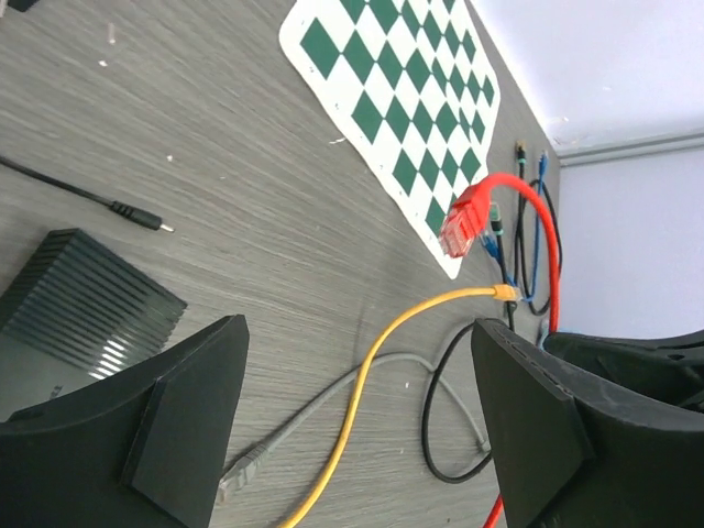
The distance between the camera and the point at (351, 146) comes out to 41.0 cm.
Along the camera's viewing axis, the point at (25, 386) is 18.9 cm out.
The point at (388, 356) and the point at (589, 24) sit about 57.2 cm from each other.
